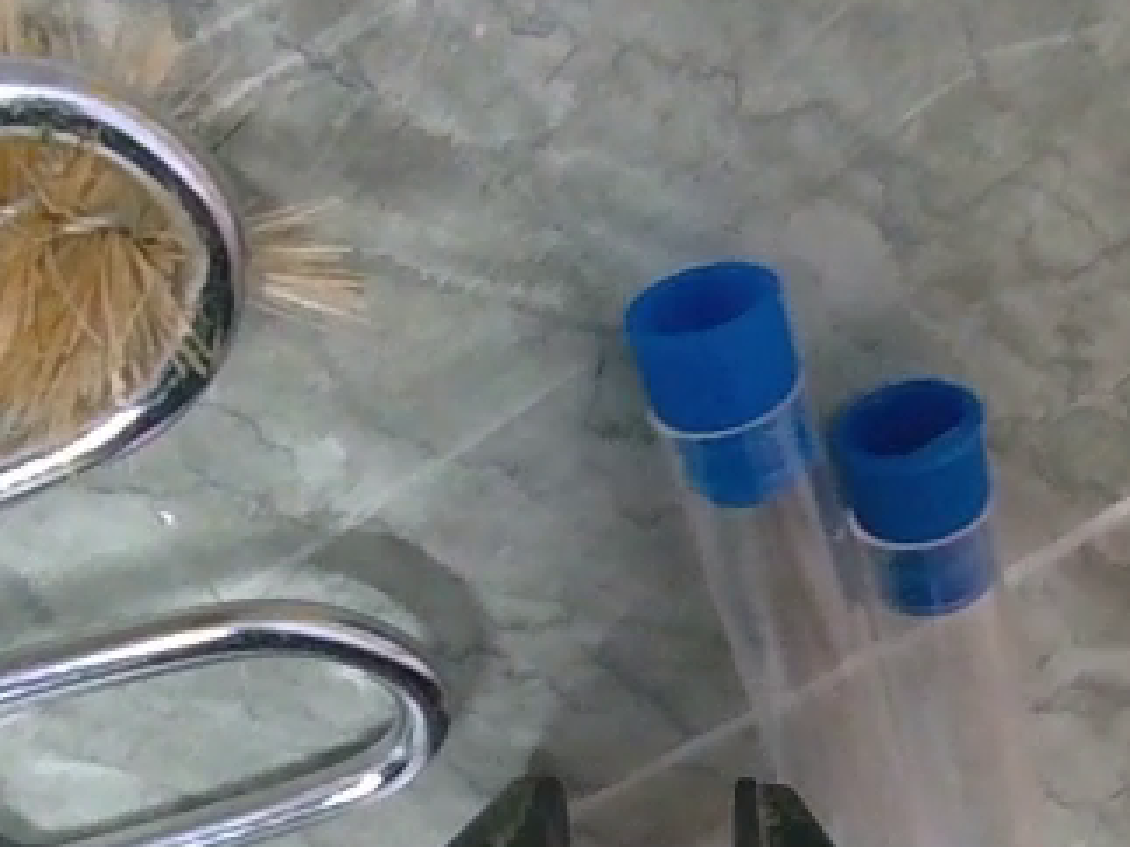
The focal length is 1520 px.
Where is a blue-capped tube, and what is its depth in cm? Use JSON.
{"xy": [911, 432], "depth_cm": 13.3}
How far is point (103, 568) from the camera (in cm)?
12.5
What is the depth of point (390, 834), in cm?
14.9
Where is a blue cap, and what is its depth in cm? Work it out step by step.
Pixel: (704, 320)
Endpoints: (689, 269), (765, 498)
Size in the image = sqrt((765 - 689)^2 + (498 - 269)^2) = 241 px
Physical size ≈ 2.0 cm
Depth = focal length * physical size / size in the image = 1520 * 2.0 / 241 = 12.6 cm
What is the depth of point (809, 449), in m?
0.129
